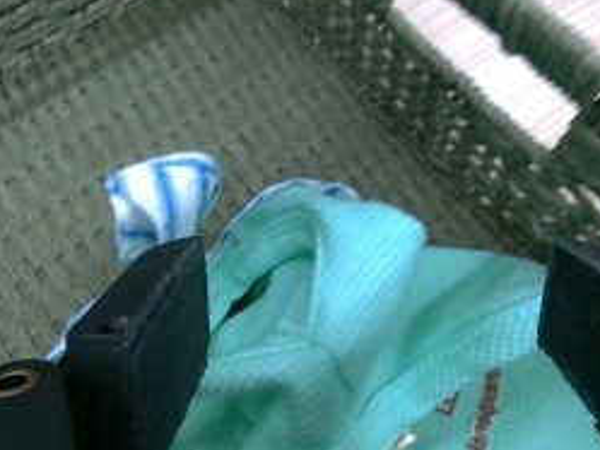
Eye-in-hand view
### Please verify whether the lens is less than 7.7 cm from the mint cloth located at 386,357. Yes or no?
No.

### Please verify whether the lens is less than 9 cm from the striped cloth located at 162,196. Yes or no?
No.

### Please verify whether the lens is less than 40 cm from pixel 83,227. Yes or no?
Yes.

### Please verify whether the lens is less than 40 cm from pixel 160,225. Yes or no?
Yes.

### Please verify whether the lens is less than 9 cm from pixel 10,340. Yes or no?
No.

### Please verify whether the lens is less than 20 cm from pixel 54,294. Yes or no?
No.

